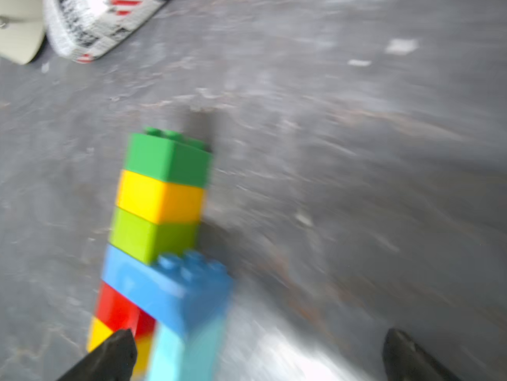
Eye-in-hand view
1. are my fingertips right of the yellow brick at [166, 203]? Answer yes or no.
yes
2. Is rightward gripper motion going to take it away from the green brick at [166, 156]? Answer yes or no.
yes
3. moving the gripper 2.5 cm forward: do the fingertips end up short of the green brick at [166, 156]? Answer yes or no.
yes
